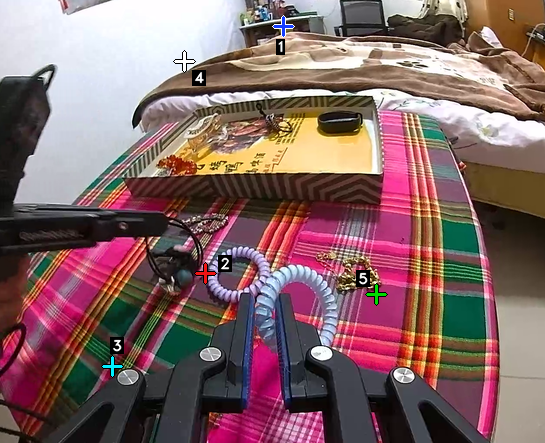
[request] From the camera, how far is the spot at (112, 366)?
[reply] 6.4 inches
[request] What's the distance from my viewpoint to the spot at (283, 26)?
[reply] 85.4 inches
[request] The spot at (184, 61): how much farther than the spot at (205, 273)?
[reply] 58.2 inches
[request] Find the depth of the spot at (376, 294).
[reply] 7.0 inches
